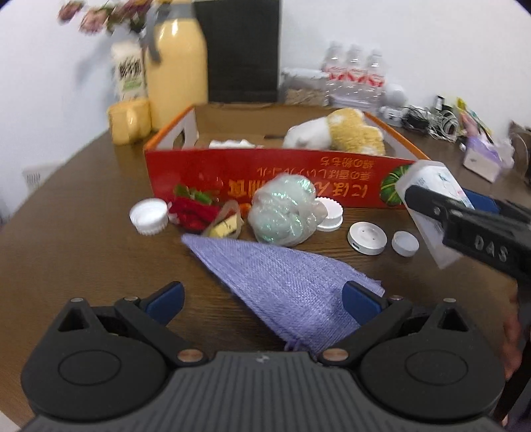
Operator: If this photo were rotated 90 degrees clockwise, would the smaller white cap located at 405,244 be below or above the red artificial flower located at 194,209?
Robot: Below
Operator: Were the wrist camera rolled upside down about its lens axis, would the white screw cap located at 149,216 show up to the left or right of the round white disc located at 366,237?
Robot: Right
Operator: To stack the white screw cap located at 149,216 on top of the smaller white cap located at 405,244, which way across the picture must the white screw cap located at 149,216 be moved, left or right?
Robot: Right
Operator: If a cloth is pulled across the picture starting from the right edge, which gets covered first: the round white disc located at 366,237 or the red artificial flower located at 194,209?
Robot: The round white disc
